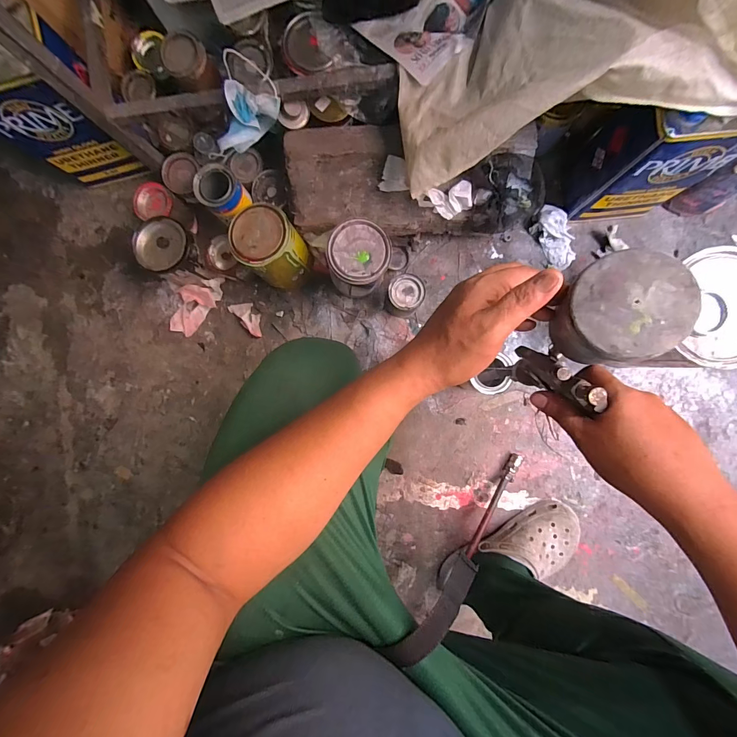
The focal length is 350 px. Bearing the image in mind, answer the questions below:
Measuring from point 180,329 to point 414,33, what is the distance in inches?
24.84

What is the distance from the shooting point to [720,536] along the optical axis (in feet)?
0.74

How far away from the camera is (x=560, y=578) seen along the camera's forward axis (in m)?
0.69

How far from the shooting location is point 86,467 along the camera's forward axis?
0.74 meters

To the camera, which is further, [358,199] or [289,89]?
[358,199]

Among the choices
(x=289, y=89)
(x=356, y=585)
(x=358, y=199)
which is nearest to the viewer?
(x=356, y=585)

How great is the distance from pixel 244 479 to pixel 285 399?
3.85 inches

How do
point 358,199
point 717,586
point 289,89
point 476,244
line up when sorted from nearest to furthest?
point 717,586, point 289,89, point 358,199, point 476,244

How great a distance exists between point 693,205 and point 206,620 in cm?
93.9

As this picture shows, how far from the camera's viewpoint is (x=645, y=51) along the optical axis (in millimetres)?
377

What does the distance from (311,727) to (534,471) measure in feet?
1.88

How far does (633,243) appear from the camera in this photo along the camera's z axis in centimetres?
67.8

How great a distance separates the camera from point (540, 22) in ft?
1.39

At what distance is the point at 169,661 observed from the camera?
0.654 ft

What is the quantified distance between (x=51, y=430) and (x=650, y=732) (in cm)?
100.0

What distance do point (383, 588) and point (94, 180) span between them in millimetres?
857

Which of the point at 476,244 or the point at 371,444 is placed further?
the point at 476,244

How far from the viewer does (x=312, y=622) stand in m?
0.33

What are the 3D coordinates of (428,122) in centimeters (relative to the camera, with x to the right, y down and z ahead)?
(8.5, -34.8, 49.4)

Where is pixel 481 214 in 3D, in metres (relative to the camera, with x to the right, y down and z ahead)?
(0.188, -0.256, 0.580)

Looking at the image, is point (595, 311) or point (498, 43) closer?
point (595, 311)

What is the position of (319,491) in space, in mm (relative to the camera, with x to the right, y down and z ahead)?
(-39, 97, 276)

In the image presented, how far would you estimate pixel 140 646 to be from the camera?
0.637 ft
